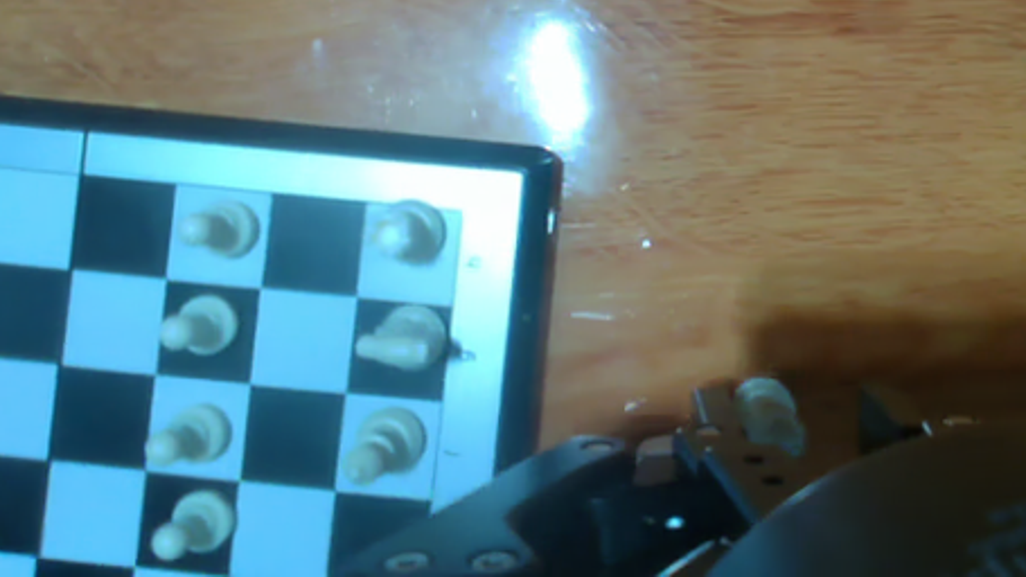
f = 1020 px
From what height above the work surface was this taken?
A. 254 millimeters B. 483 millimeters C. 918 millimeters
A
